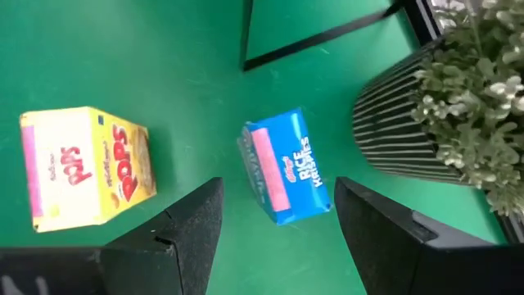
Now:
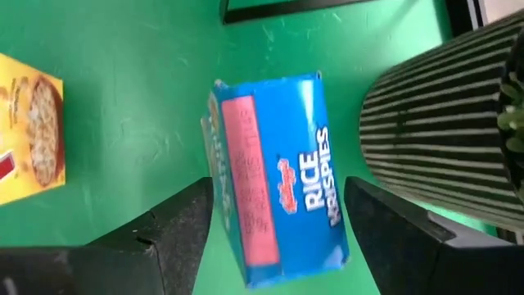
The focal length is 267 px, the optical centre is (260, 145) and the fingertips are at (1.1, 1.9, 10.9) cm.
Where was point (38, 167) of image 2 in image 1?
[145, 183]
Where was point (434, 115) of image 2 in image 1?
[392, 115]
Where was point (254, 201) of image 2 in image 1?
[273, 178]
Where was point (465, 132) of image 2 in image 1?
[410, 124]
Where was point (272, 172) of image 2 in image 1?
[280, 163]
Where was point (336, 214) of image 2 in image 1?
[318, 181]
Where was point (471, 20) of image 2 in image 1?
[429, 32]
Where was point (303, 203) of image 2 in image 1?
[298, 176]
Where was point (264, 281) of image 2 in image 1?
[284, 219]
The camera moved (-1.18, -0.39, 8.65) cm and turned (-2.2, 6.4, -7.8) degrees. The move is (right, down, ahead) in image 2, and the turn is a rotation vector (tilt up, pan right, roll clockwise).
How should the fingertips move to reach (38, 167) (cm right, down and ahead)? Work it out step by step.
In image 1: (145, 183)
Lens distortion: small
Without the rotation = (145, 183) rotated by (2.2, -6.4, 7.8) degrees = (105, 156)
Disparity in x = 105 - 38 = 67 px
Pixels from centre = 105 - 260 = -155 px
Depth = (focal length * move right - pixels from centre * move ahead) / disparity = (267 * (-1.18) - (-155) * 8.65) / 67 = (-315.06 - (-1340.75)) / 67 = 1025.69 / 67 = 15.3 cm
Right of the camera ≈ -12.9 cm
Down from the camera ≈ 1.3 cm
From the fingertips = (right, down, depth) - fingertips = (-12.9, 1.3, 15.3) - (1.1, 1.9, 10.9) = (-14.0, -0.6, 4.4) cm
Would the fingertips close on that exact spot? no
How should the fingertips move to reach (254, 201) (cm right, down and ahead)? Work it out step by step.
In image 1: (273, 178)
Lens distortion: small
Without the rotation = (273, 178) rotated by (2.2, -6.4, 7.8) degrees = (239, 167)
Disparity in y = 167 - 201 = -34 px
Pixels from centre = 167 - 145 = 22 px
Depth = (focal length * move down - pixels from centre * move ahead) / disparity = (267 * (-0.39) - 22 * 8.65) / (-34) = (-104.13 - 190.3) / (-34) = -294.43 / (-34) = 8.7 cm
Right of the camera = (x - centre x) * depth / focal length = (254 - 260) * 8.7 / 267 = -0.2 cm
Down from the camera = (y - centre y) * depth / focal length = (201 - 145) * 8.7 / 267 = 1.8 cm
From the fingertips = (right, down, depth) - fingertips = (-0.2, 1.8, 8.7) - (1.1, 1.9, 10.9) = (-1.3, -0.1, -2.2) cm
Would the fingertips close on that exact spot? yes
